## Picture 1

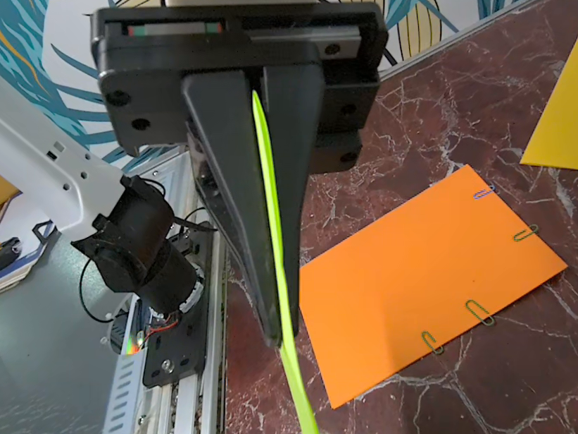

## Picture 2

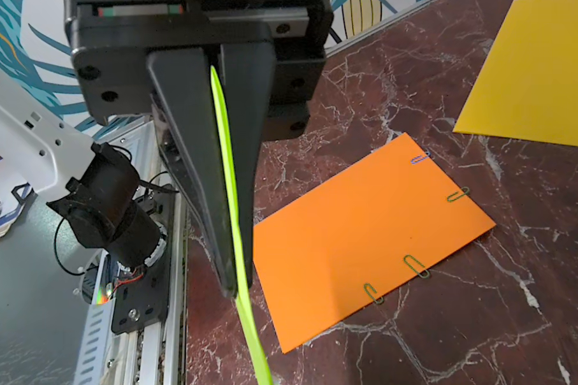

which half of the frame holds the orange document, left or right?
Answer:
right
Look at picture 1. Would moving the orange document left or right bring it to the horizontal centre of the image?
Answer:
left
